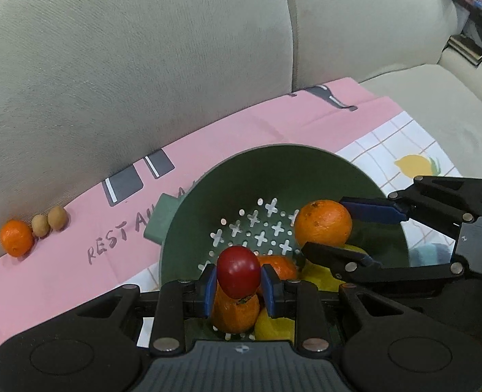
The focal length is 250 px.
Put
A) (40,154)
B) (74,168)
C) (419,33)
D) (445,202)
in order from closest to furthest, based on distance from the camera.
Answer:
(445,202) < (40,154) < (74,168) < (419,33)

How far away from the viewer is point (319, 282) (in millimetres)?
185

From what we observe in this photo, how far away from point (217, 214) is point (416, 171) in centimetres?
25.1

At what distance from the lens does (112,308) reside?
0.079 m

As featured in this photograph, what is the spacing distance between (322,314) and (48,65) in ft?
0.926

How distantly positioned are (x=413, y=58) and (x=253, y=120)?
1.793 ft

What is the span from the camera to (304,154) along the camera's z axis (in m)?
0.199

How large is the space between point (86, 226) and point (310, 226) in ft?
0.742

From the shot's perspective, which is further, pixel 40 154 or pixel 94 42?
pixel 40 154

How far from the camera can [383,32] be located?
378mm

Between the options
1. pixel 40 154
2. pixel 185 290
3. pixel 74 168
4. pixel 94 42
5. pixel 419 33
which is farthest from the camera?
pixel 419 33

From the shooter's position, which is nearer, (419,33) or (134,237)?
(134,237)

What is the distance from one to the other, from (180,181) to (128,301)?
0.188m

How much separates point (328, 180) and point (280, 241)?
7.8 centimetres

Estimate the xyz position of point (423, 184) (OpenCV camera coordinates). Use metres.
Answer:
(0.132, -0.010, 0.149)

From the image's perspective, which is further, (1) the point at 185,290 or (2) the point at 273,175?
(2) the point at 273,175

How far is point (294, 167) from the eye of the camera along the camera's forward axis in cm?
21.1

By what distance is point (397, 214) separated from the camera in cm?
15.1

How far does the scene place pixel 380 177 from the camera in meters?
0.269

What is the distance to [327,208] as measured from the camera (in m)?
0.177

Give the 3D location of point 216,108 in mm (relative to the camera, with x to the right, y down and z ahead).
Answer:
(-32, -110, 306)

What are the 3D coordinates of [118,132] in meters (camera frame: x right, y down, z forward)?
(-0.134, -0.071, 0.250)

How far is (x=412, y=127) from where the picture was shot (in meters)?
0.302
